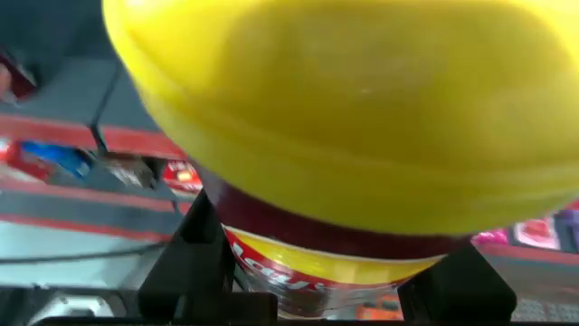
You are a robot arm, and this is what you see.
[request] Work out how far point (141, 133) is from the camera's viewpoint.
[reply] Roughly 45.7 centimetres.
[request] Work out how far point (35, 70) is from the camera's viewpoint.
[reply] Roughly 49.1 centimetres.
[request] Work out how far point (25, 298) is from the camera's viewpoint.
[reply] Roughly 51.4 centimetres.
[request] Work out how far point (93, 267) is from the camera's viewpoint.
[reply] Roughly 126.1 centimetres.
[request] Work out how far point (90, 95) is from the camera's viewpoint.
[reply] Roughly 48.0 centimetres.
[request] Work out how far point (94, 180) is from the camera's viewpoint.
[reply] Roughly 87.4 centimetres.
